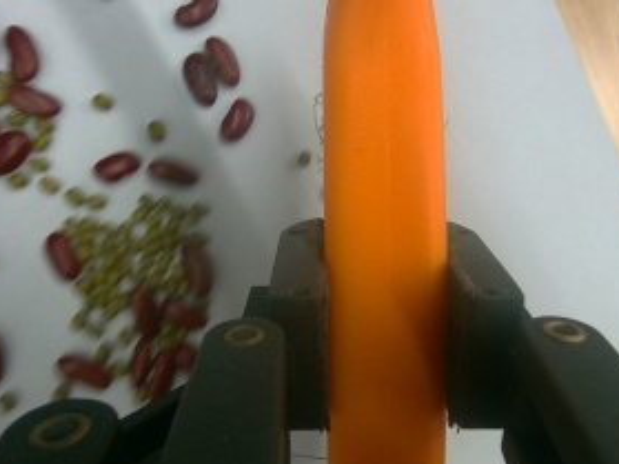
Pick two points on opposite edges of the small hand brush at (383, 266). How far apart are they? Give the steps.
Real span: about 2.0 cm
Edge pixels: (327, 266), (447, 266)
Apparent span = 447 - 327 = 120 px
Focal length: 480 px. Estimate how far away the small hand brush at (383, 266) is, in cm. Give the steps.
Depth = focal length * real span / apparent span = 480 * 2.0 / 120 = 8.0 cm
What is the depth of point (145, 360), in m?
0.146
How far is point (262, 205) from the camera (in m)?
0.168
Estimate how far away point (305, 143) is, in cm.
17.7
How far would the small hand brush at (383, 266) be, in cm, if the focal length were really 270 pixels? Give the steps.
Depth = focal length * real span / apparent span = 270 * 2.0 / 120 = 4.5 cm
